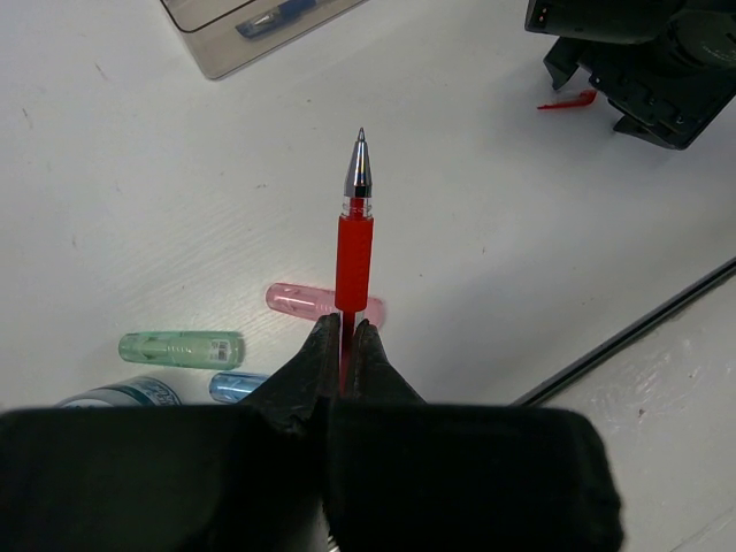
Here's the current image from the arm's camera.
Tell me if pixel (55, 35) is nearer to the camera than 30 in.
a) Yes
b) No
a
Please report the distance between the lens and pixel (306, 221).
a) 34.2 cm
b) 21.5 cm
a
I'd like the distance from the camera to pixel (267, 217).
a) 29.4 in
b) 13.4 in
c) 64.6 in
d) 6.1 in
b
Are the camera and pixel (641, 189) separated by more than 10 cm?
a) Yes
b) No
a
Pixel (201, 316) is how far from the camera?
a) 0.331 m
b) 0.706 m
a
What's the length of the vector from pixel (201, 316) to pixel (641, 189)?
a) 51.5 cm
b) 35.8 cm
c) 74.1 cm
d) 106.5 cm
b
